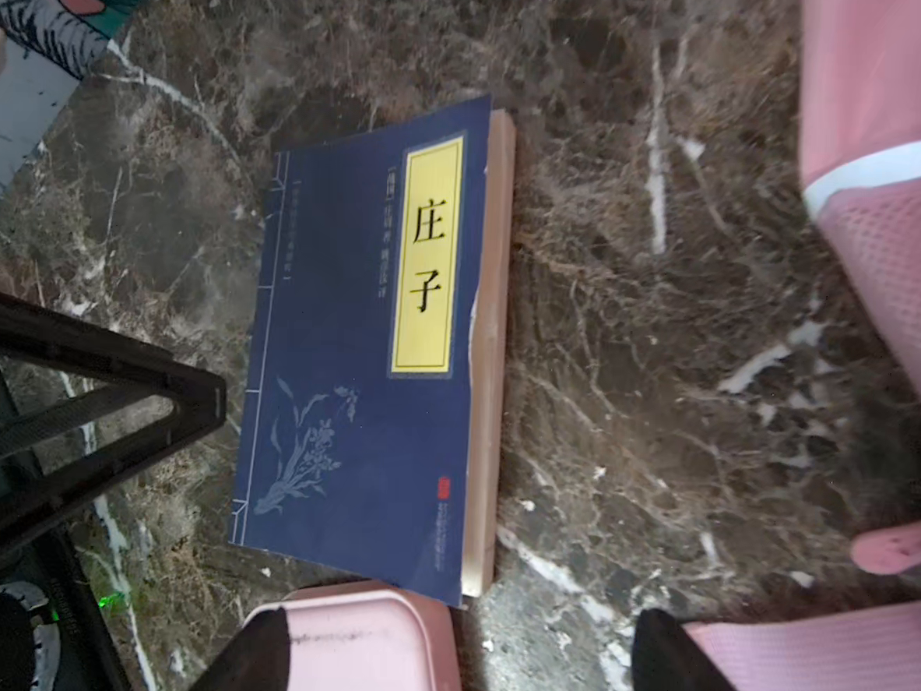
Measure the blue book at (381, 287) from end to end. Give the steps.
True size ≈ 18.4 cm
Edges: (359, 574), (394, 126)
Apparent size = √((394 − 359)² + (574 − 126)²) = 449 px
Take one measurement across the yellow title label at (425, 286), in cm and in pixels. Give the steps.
True size ≈ 9.2 cm
Edges: (420, 373), (434, 146)
Apparent size = √((434 − 420)² + (373 − 146)²) = 227 px
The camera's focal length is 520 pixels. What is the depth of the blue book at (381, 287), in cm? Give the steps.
Distance from the camera = focal length × true size / apparent size = 520 × 18.4 / 449 = 21.3 cm
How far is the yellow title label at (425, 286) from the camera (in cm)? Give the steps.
Distance from the camera = focal length × true size / apparent size = 520 × 9.2 / 227 = 21.1 cm
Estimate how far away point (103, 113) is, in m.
0.352
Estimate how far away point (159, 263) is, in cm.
31.1
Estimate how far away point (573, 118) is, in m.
0.231
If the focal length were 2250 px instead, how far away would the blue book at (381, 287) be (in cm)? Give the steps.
Distance from the camera = focal length × true size / apparent size = 2250 × 18.4 / 449 = 92.2 cm
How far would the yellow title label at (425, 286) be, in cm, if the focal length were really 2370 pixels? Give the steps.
Distance from the camera = focal length × true size / apparent size = 2370 × 9.2 / 227 = 96.1 cm
